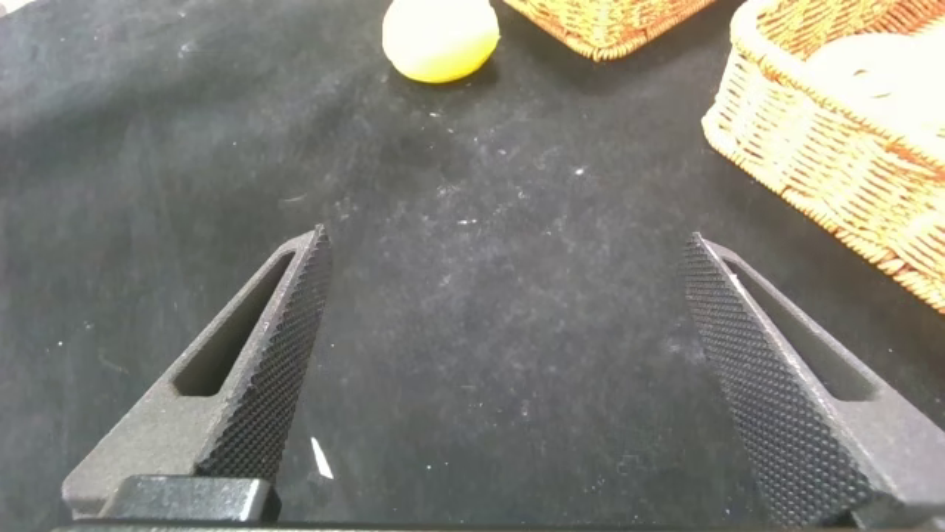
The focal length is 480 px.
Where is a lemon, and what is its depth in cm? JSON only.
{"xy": [440, 31], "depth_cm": 32.3}
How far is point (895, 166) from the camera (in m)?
0.20
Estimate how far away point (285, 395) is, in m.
0.10
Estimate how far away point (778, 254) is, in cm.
24.0
